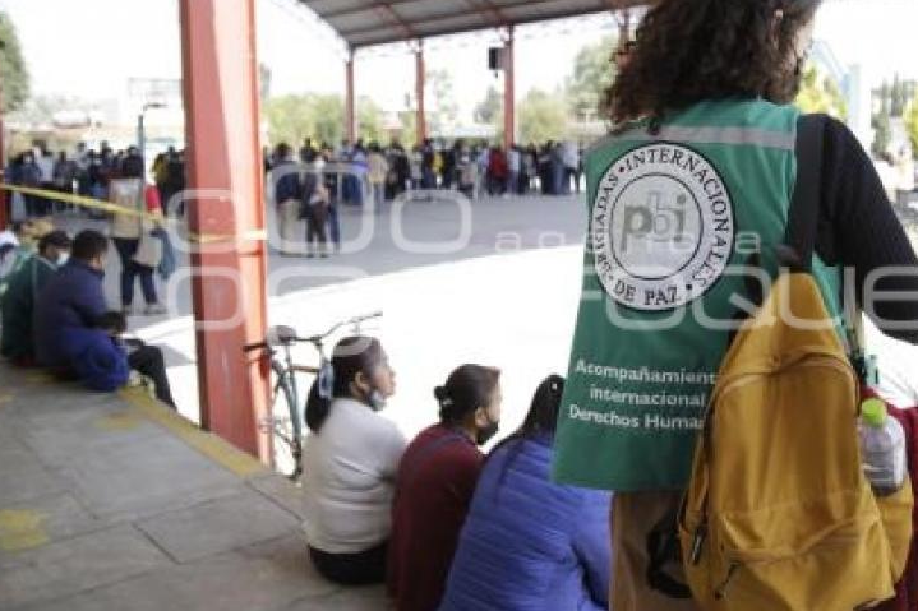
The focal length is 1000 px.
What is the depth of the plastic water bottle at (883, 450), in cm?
132.4
